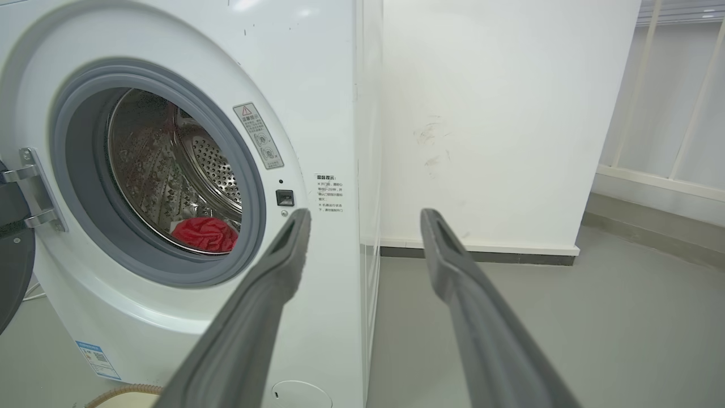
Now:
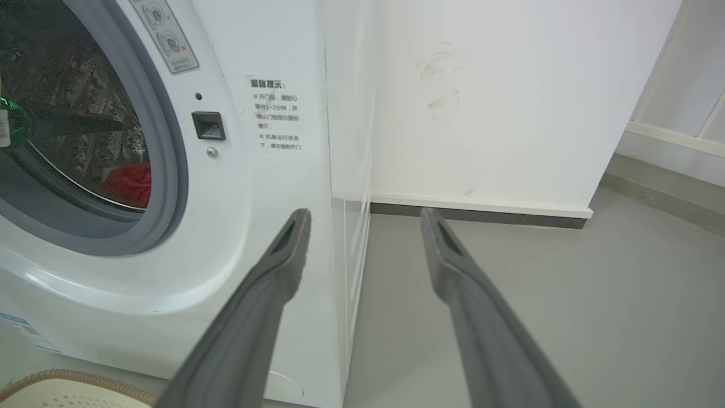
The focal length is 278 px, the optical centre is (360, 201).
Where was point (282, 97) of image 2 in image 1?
[334, 184]
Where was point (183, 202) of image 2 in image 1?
[257, 246]
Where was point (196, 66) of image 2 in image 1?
[282, 165]
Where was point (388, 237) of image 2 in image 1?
[396, 277]
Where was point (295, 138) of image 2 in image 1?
[340, 205]
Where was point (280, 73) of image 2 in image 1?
[333, 171]
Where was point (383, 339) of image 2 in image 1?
[396, 366]
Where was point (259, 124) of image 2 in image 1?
[319, 198]
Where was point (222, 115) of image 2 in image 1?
[294, 192]
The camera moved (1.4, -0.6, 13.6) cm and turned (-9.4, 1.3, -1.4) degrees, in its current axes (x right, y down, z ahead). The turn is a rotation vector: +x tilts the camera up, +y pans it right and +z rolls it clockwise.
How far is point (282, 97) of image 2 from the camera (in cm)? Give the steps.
Same point in image 1: (334, 184)
Lens distortion: small
Without the rotation = (334, 184) rotated by (9.4, -1.3, 1.4) degrees = (328, 137)
Parallax in x = 328 - 282 = 46 px
Pixels from centre = 328 - 360 = -32 px
Depth = (focal length * move right - pixels from centre * move ahead) / parallax = (278 * 1.4 - (-32) * 13.6) / 46 = (389.2 - (-435.2)) / 46 = 824.4 / 46 = 17.9 cm
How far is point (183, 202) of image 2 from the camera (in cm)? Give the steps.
Same point in image 1: (257, 246)
Lens distortion: small
Without the rotation = (257, 246) rotated by (9.4, -1.3, 1.4) degrees = (251, 198)
Parallax in x = 251 - 183 = 68 px
Pixels from centre = 251 - 360 = -109 px
Depth = (focal length * move right - pixels from centre * move ahead) / parallax = (278 * 1.4 - (-109) * 13.6) / 68 = (389.2 - (-1482.4)) / 68 = 1871.6 / 68 = 27.5 cm
